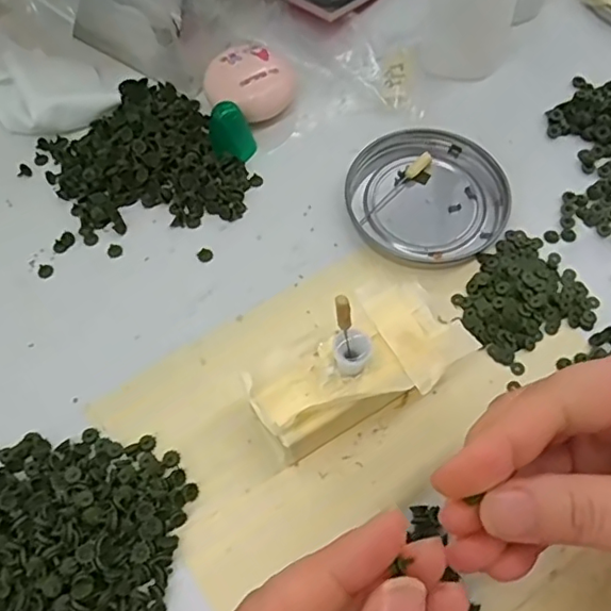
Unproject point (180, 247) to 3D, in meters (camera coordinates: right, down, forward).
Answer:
(-0.062, -0.029, 0.295)

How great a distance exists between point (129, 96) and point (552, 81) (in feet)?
0.795

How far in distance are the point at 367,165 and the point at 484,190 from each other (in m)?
0.061

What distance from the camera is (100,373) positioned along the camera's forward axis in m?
0.267

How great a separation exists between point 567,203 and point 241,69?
18.3cm

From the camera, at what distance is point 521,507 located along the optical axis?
169 millimetres

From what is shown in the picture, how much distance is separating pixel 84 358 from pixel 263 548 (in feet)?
0.383

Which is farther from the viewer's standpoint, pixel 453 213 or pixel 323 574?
pixel 453 213

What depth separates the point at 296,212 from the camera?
0.302 m

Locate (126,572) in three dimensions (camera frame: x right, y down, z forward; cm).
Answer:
(-6.8, 10.1, 22.4)

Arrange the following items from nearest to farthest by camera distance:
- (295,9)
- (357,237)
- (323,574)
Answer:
(323,574) < (357,237) < (295,9)

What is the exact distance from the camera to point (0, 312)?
0.282 meters

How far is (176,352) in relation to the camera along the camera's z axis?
0.887 ft

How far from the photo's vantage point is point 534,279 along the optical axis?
0.899 feet

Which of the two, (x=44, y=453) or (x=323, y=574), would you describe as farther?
(x=44, y=453)

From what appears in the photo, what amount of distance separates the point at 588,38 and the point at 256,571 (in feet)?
1.138

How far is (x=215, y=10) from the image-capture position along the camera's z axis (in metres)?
0.350

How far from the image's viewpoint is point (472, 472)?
0.556 feet

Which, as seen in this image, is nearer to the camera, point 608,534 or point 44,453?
point 608,534

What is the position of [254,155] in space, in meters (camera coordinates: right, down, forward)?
(-0.027, -0.080, 0.319)

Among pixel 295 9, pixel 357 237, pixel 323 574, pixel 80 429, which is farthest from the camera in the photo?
pixel 295 9

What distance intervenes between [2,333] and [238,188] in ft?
0.434

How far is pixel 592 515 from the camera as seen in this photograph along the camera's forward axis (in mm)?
165
